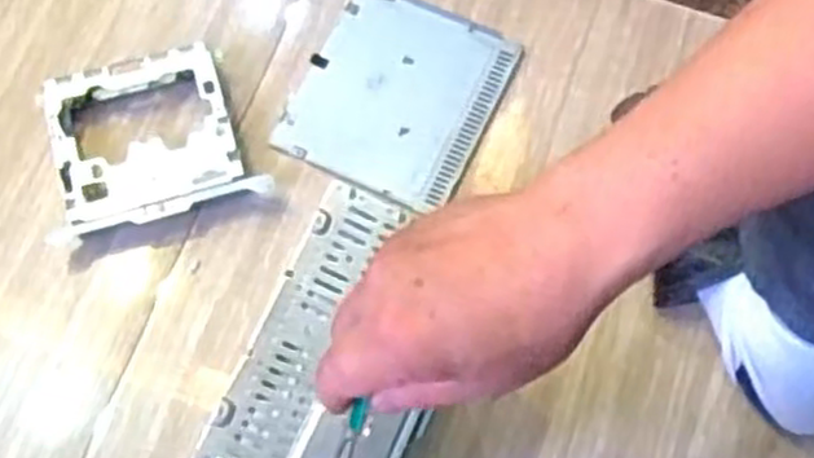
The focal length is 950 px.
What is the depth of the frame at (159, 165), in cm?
76.1
